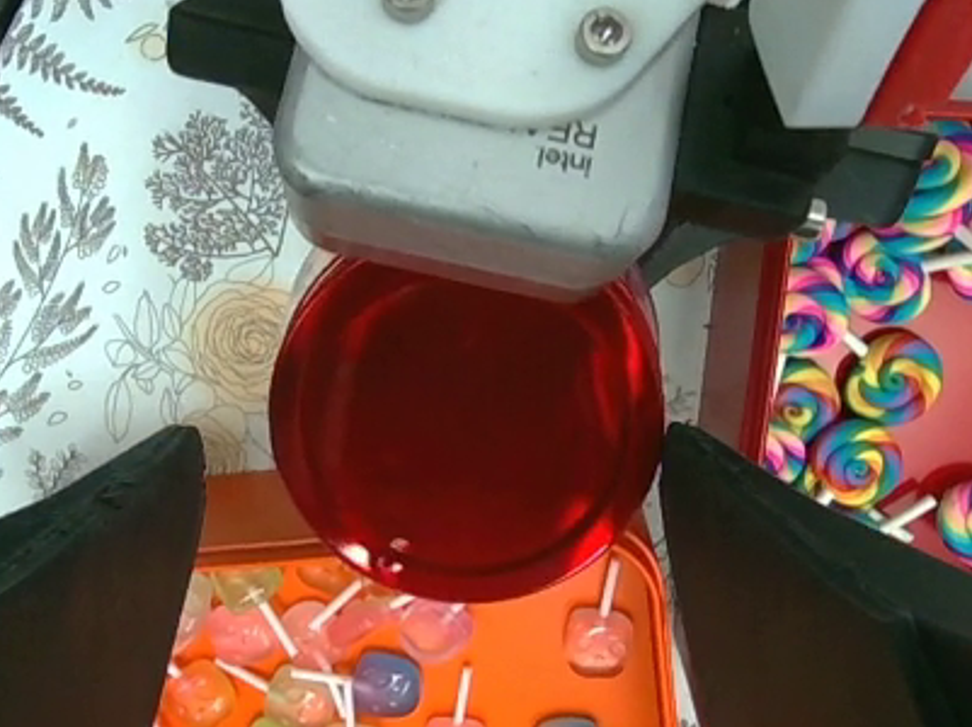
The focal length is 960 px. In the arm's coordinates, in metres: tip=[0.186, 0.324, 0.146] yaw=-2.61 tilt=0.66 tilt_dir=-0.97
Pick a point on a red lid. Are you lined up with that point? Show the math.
Red lid: pixel (469, 430)
Spot straight below the gripper: (430, 448)
Offset right in the picture: about 0.006 m
Offset up in the picture: about 0.004 m
Picture right, in the arm's axes = (cos(yaw), sin(yaw)) = (cos(-2.61), sin(-2.61)) = (-0.862, -0.507)
Picture up, in the arm's axes = (-sin(yaw), cos(yaw)) = (0.507, -0.862)
Move = offset right * picture right + offset up * picture up = 0.006 * (-0.862, -0.507) + 0.004 * (0.507, -0.862) = (-0.003, -0.006) m
Target = tip + move = (0.186, 0.324) + (-0.003, -0.006) = (0.183, 0.318) m
Distance to move = sqrt((-0.003)^2 + (-0.006)^2) = 0.007 m
Lined up (within 0.02 m)? 0.007 < 0.02, so yes
